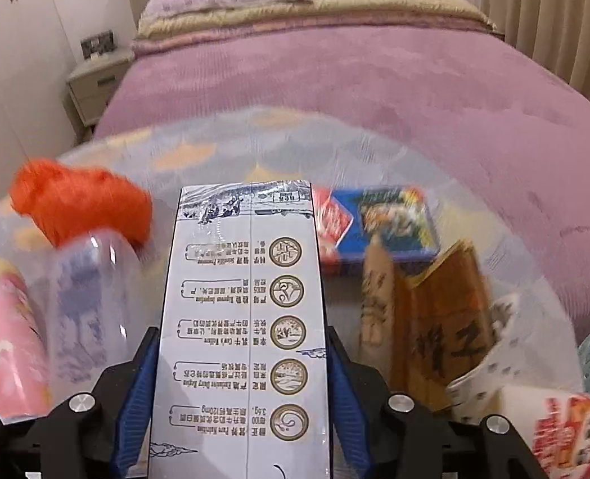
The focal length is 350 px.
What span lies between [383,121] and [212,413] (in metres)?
0.697

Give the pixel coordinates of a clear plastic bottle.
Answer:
(88, 313)

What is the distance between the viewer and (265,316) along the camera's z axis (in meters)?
0.103

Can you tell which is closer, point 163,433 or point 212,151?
point 163,433

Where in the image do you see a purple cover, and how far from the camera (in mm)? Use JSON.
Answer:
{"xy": [357, 84], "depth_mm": 816}

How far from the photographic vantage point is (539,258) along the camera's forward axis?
16.91 inches

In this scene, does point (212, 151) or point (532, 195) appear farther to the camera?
point (532, 195)

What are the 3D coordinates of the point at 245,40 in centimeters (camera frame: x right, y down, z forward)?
(-16.4, -76.6, 116.4)

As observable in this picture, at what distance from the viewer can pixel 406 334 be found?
153 millimetres

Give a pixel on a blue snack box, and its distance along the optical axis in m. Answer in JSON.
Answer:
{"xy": [378, 225], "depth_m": 0.202}

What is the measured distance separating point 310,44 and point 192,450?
1247 millimetres

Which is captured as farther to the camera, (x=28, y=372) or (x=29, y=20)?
(x=29, y=20)

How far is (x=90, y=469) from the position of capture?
0.171 feet

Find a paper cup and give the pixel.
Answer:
[564,432]

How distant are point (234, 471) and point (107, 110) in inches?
41.87

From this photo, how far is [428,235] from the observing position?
19.6cm

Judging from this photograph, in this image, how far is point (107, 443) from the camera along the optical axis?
0.058 metres

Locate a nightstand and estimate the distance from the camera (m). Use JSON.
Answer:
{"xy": [93, 84], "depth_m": 1.581}

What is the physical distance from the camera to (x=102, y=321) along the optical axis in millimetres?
142

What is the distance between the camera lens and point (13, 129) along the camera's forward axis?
3.707ft

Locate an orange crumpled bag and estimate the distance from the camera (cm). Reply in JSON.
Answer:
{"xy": [88, 205], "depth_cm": 18.4}

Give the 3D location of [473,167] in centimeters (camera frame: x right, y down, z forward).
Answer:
(33.3, -13.3, 57.3)

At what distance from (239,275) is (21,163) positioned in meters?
1.671
